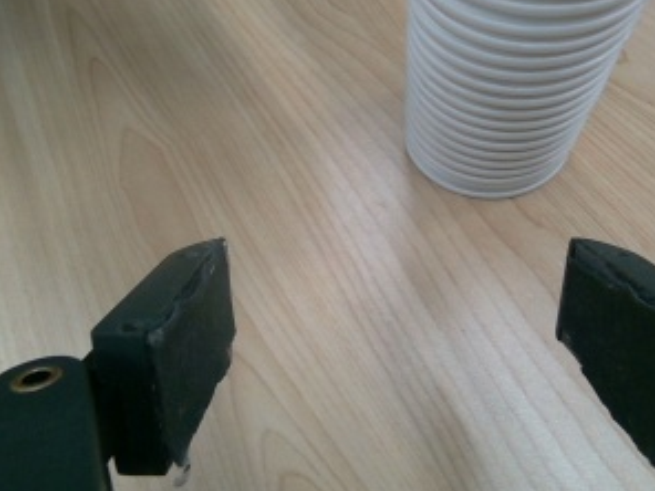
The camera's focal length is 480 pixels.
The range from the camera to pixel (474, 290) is 0.178 m.
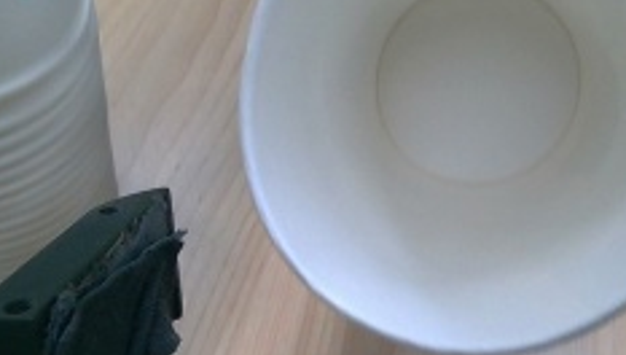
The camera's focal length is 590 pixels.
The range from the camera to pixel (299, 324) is 0.221 m.
